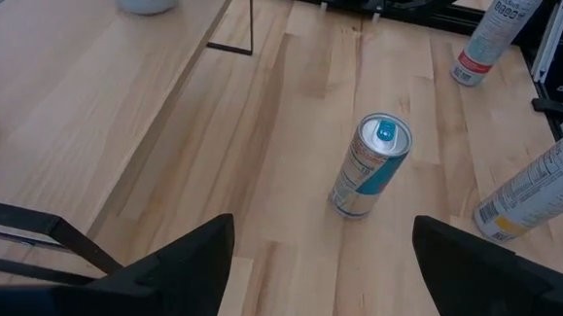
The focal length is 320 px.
Measure the width of the teal-topped can from the image. I need it in mm.
Answer:
49 millimeters
